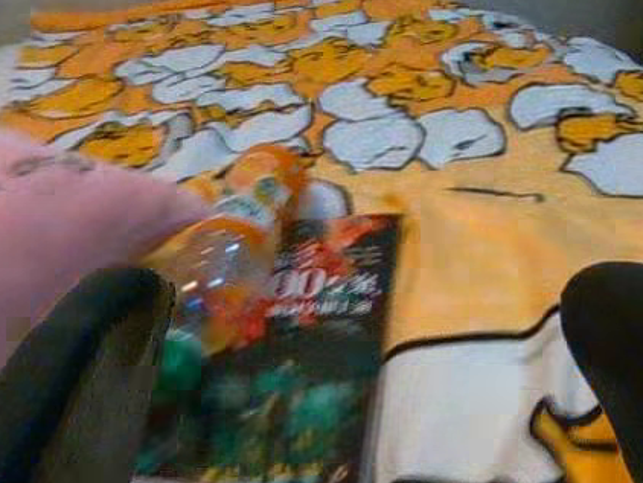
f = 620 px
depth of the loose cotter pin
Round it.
I can't find the loose cotter pin in this picture.

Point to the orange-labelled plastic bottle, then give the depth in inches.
[230, 226], 14 inches

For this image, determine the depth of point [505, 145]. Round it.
Looks like 23 inches.

